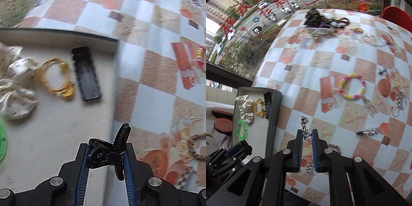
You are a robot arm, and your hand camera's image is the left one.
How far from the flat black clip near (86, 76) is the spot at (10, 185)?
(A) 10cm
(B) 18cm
(B) 18cm
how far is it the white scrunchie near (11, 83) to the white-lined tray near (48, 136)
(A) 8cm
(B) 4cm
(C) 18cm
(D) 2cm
(A) 8cm
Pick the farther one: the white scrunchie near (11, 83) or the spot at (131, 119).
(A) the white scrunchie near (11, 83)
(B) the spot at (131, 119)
(B) the spot at (131, 119)
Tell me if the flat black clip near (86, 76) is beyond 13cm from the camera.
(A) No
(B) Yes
(B) Yes
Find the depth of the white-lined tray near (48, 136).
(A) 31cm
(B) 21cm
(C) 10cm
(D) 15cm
(B) 21cm
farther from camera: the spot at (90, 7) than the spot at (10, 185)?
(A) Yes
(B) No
(A) Yes
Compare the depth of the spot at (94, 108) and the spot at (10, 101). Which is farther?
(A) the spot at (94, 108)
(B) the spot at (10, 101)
(A) the spot at (94, 108)
